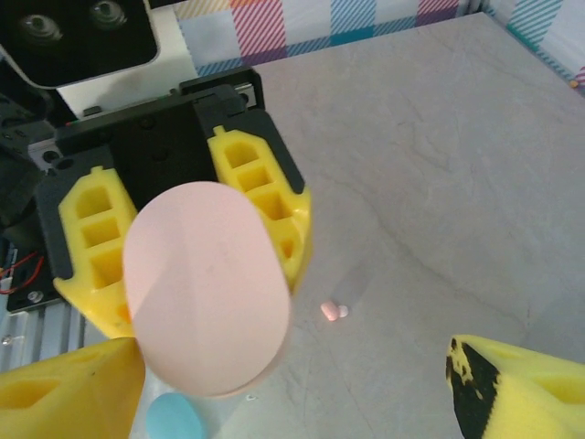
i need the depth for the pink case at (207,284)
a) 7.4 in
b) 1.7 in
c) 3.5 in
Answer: c) 3.5 in
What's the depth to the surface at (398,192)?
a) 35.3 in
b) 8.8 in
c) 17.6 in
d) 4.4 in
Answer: c) 17.6 in
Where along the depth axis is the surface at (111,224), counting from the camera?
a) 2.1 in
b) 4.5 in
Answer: b) 4.5 in
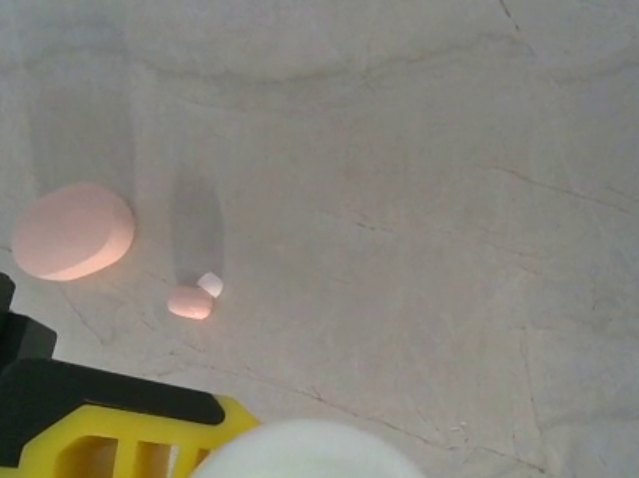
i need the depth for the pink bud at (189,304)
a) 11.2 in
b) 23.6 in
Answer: a) 11.2 in
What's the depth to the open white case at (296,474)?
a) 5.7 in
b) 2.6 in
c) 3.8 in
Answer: c) 3.8 in
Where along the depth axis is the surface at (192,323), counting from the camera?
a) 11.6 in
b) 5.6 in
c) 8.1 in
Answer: a) 11.6 in
